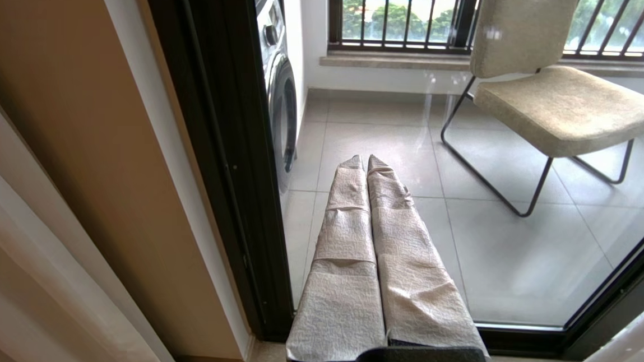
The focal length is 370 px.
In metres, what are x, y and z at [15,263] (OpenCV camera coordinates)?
(-0.406, 0.109, 0.498)

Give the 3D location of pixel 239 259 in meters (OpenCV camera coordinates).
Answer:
(-0.184, 0.180, 0.831)

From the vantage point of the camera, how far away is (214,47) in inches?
22.24

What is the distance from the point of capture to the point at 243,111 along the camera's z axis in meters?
0.63

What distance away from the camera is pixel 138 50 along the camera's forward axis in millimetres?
470

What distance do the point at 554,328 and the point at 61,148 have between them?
4.149ft

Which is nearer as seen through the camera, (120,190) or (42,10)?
(42,10)

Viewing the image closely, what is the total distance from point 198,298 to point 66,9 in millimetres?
580

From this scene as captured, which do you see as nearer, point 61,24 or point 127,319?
point 61,24

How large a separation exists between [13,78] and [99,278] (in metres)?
0.32

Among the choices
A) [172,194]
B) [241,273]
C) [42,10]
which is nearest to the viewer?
[42,10]

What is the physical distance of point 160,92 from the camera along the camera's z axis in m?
0.52

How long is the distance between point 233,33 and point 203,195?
291mm

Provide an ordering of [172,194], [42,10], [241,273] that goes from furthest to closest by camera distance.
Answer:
[241,273], [172,194], [42,10]

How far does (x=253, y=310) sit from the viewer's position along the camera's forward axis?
3.236ft

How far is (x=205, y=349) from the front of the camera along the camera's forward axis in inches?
37.98

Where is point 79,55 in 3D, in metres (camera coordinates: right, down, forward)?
(-0.286, -0.148, 0.450)

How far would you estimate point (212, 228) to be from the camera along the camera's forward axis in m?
0.74

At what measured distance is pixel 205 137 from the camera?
24.37 inches

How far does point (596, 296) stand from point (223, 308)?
91.6 centimetres

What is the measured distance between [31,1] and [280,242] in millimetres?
606

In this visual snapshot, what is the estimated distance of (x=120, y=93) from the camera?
1.568ft

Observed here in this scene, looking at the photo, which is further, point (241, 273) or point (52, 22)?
point (241, 273)
